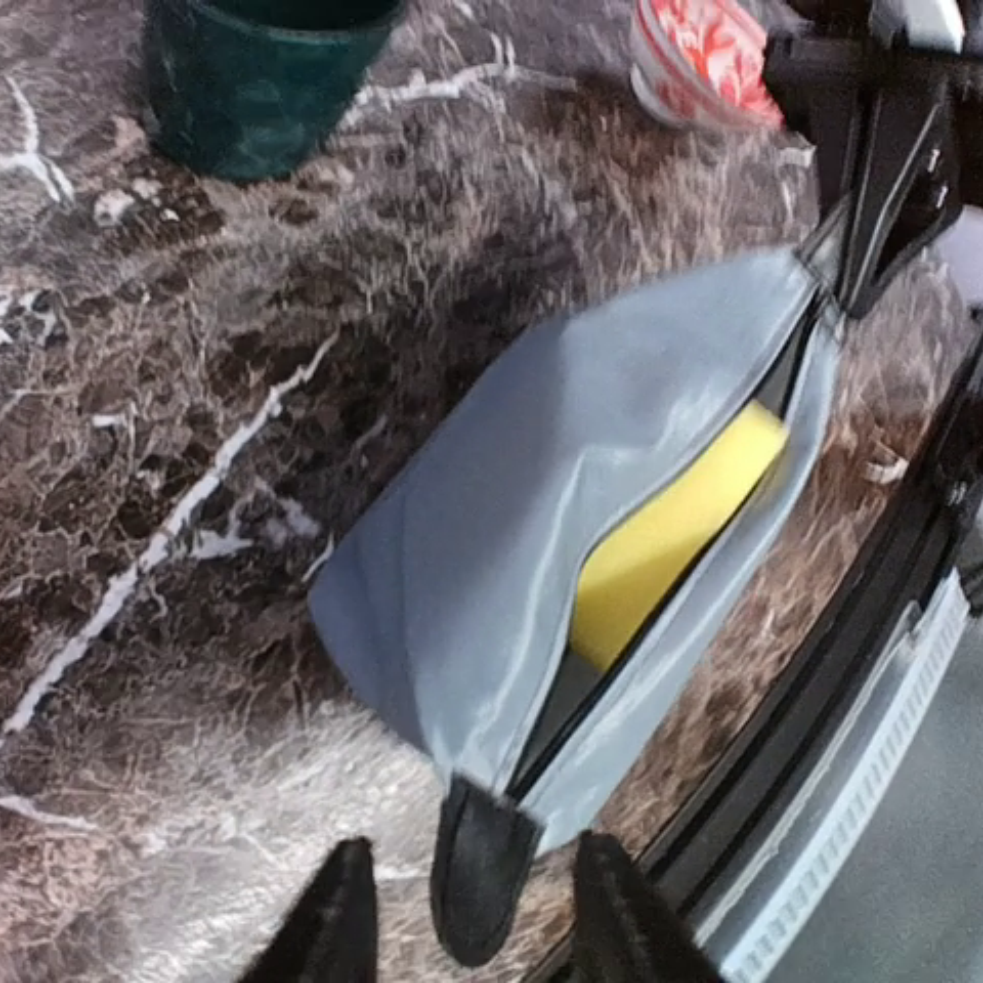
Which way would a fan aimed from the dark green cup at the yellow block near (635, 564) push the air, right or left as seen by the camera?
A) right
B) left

A

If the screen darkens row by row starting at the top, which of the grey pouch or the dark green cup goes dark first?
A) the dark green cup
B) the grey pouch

A

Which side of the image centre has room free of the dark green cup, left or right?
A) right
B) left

A

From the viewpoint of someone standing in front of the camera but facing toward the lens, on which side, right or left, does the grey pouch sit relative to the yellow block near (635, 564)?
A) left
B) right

B

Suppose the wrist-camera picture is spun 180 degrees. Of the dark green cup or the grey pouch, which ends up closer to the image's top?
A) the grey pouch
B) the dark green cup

A

